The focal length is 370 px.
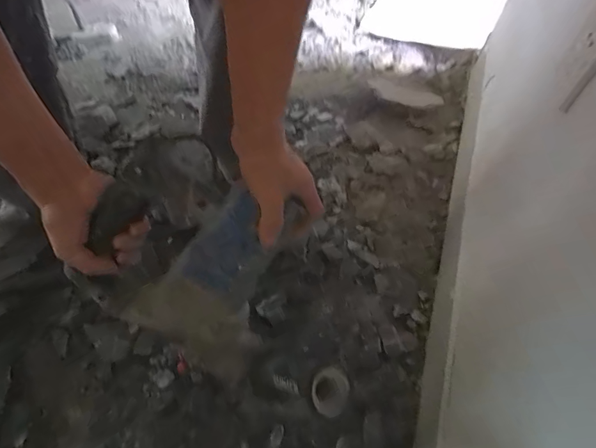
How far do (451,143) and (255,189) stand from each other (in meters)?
0.643

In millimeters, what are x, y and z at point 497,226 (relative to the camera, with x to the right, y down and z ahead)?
(288, 4, 535)

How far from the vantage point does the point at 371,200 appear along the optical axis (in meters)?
0.782

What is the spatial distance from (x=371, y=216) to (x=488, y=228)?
0.826 feet

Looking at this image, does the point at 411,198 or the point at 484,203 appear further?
the point at 411,198

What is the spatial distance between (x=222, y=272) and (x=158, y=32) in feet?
3.181

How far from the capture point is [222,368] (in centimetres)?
44.9

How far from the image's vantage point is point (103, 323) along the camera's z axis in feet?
1.941

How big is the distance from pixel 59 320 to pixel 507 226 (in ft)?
2.318

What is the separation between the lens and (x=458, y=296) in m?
0.533

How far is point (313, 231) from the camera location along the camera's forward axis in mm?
715

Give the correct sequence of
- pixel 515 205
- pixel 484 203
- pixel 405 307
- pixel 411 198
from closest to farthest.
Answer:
1. pixel 515 205
2. pixel 484 203
3. pixel 405 307
4. pixel 411 198

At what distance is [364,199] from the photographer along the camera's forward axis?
779 mm

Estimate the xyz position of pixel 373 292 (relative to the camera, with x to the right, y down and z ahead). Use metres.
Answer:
(0.132, 0.120, 0.654)

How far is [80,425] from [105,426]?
0.037 meters

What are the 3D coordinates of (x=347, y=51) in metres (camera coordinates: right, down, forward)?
(0.145, -0.503, 1.083)

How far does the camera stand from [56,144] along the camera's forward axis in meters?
0.372

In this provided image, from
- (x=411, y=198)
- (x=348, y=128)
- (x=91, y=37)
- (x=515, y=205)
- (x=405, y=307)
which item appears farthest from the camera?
(x=91, y=37)

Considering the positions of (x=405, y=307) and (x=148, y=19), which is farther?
(x=148, y=19)

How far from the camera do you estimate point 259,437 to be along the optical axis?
0.524m

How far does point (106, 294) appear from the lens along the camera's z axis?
0.416 m

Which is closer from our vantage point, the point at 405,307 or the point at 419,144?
the point at 405,307

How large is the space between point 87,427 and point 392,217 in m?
0.630
